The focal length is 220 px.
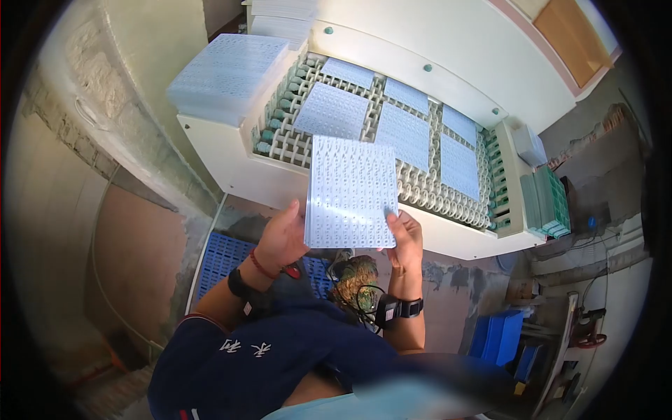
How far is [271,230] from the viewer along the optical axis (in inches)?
12.03

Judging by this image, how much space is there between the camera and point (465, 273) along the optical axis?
1.464 metres

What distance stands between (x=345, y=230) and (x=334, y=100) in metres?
0.342

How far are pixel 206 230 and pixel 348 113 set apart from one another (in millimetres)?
1105

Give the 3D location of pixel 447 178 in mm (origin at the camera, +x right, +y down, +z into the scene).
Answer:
(303, -63, 495)

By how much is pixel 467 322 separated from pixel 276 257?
1.848 m

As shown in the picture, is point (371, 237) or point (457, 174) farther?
point (457, 174)

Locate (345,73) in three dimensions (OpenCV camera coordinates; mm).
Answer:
(45, -375, 543)

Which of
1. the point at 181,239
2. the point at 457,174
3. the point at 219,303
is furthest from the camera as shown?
the point at 181,239

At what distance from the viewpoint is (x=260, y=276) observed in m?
0.326

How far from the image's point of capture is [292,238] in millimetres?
338

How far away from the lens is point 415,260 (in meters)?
0.333

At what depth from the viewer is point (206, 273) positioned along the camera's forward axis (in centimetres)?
107.8

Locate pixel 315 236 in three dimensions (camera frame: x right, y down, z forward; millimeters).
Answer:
(-21, 49, 308)

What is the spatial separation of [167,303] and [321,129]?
1373 millimetres

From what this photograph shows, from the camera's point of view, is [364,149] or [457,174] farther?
[457,174]

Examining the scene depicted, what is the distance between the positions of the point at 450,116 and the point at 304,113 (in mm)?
481

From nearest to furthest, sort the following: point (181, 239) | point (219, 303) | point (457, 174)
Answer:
1. point (219, 303)
2. point (457, 174)
3. point (181, 239)

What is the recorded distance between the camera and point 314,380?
0.178m

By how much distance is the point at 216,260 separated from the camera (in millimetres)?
1112

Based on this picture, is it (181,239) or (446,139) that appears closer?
(446,139)

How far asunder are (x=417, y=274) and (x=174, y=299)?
1388 millimetres

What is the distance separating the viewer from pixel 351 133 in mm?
469
